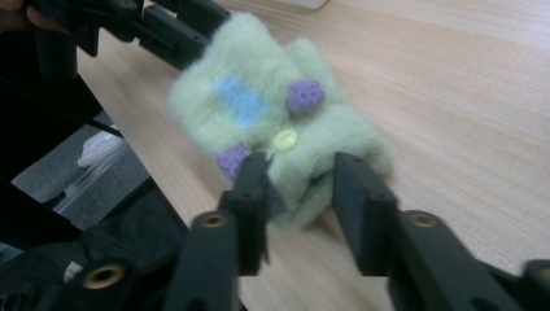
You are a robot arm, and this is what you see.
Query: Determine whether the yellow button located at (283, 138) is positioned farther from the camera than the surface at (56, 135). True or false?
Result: false
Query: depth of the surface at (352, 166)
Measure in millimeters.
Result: 84mm
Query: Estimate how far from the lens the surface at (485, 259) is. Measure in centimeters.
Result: 10.4cm
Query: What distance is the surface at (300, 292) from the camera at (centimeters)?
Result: 12.0cm
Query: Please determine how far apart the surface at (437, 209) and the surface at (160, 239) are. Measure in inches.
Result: 10.0in
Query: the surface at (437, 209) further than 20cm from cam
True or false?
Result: false
